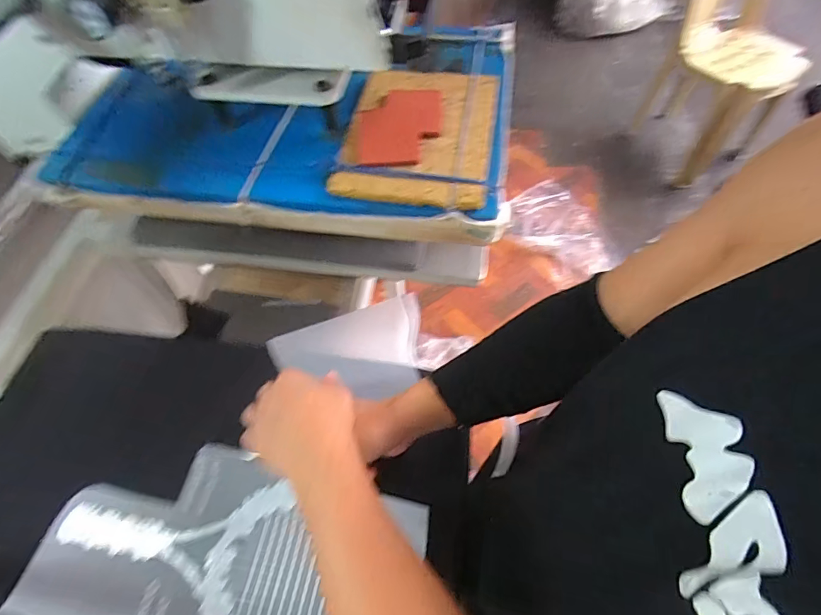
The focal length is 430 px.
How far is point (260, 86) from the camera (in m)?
0.520
